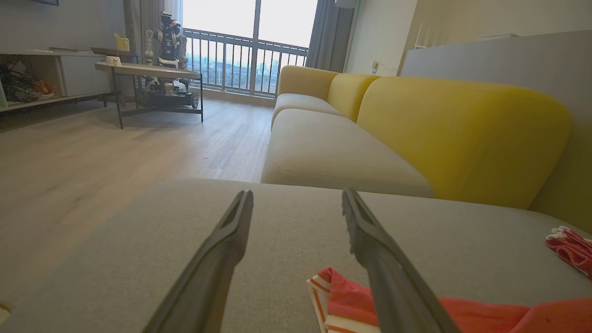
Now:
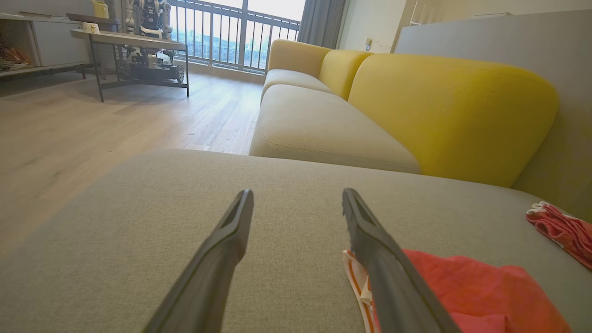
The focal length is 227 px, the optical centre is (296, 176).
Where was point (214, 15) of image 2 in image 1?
[227, 45]
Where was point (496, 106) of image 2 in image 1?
[507, 127]
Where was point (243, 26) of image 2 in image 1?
[253, 53]
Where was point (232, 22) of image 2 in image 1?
[243, 50]
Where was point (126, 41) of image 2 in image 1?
[145, 73]
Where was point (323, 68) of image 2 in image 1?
[331, 92]
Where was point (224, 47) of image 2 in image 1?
[236, 72]
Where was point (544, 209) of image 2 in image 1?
[564, 234]
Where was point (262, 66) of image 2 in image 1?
[273, 90]
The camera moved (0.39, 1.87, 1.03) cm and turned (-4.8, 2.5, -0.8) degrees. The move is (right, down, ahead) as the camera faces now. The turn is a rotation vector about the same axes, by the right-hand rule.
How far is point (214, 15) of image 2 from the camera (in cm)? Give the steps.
Same point in image 1: (227, 45)
Lens distortion: small
Without the rotation = (227, 45) rotated by (4.8, -2.5, 0.8) degrees = (214, 15)
Shift in x = 214 - 214 = 0 px, too small to triangulate
Estimated depth ≈ 330.0 cm
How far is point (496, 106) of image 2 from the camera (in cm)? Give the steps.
Same point in image 1: (507, 127)
Lens distortion: too large to triangulate
Estimated depth ≈ 62.1 cm
